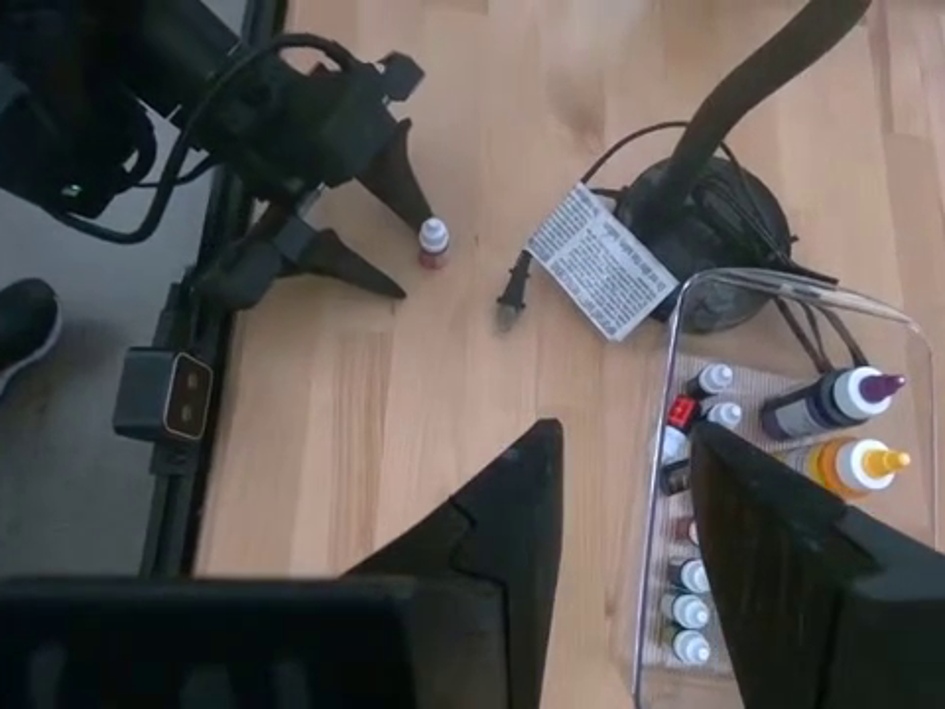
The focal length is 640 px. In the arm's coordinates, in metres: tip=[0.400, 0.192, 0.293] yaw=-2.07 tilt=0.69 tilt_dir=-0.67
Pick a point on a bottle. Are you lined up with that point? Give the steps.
Bottle: at (833, 404)
Where the gripper would land if lowered straight down: (516, 535)
Gap right in the image ≈ 0.176 m
Gap up in the image ≈ 0.071 m
Image right, in the arm's axes = (cos(yaw), sin(yaw)) = (cos(-2.07), sin(-2.07)) = (-0.479, -0.878)
Image up, in the arm's axes = (-sin(yaw), cos(yaw)) = (0.878, -0.479)
Move = gap right × image right + gap up × image up = 0.176 × (-0.479, -0.878) + 0.071 × (0.878, -0.479) = (-0.022, -0.189) m
New position = tip + move = (0.400, 0.192) + (-0.022, -0.189) = (0.378, 0.003) m
Distance to move = √((-0.022)² + (-0.189)²) = 0.190 m
Lined up (within 0.02 m)? 0.190 ≥ 0.02, so no
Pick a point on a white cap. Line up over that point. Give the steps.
White cap: at (436, 235)
Where the gripper would land if lowered straight down: (516, 535)
Gap right in the image ≈ -0.059 m
Gap up in the image ≈ 0.183 m
Image right, in the arm's axes = (cos(yaw), sin(yaw)) = (cos(-2.07), sin(-2.07)) = (-0.479, -0.878)
Image up, in the arm's axes = (-sin(yaw), cos(yaw)) = (0.878, -0.479)
Move = gap right × image right + gap up × image up = -0.059 × (-0.479, -0.878) + 0.183 × (0.878, -0.479) = (0.189, -0.036) m
New position = tip + move = (0.400, 0.192) + (0.189, -0.036) = (0.589, 0.156) m
Distance to move = √(0.189² + (-0.036)²) = 0.192 m
Lined up already (within 0.02 m)? 0.192 ≥ 0.02, so no
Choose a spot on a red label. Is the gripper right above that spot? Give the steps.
Red label: at (684, 406)
Where the gripper would land if lowered straight down: (516, 535)
Gap right in the image ≈ 0.106 m
Gap up in the image ≈ 0.081 m
Image right, in the arm's axes = (cos(yaw), sin(yaw)) = (cos(-2.07), sin(-2.07)) = (-0.479, -0.878)
Image up, in the arm's axes = (-sin(yaw), cos(yaw)) = (0.878, -0.479)
Move = gap right × image right + gap up × image up = 0.106 × (-0.479, -0.878) + 0.081 × (0.878, -0.479) = (0.020, -0.132) m
New position = tip + move = (0.400, 0.192) + (0.020, -0.132) = (0.420, 0.060) m
Distance to move = √(0.020² + (-0.132)²) = 0.134 m
Lined up (within 0.02 m)? 0.134 ≥ 0.02, so no
